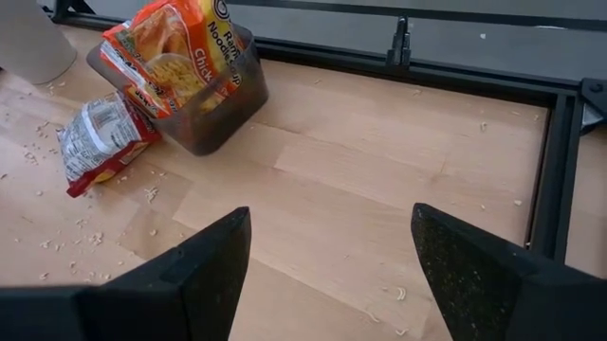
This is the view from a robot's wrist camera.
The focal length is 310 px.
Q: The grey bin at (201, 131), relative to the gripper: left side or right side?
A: Left
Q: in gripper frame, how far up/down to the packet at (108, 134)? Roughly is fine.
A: Down: 3 centimetres
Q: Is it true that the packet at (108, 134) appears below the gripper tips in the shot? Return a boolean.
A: False
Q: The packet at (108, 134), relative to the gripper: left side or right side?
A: Left
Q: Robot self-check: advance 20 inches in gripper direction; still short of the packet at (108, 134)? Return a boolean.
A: False
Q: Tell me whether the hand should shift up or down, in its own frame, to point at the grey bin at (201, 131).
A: Down
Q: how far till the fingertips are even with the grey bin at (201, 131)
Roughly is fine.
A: 23 centimetres
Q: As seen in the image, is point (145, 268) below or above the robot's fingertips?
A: Below
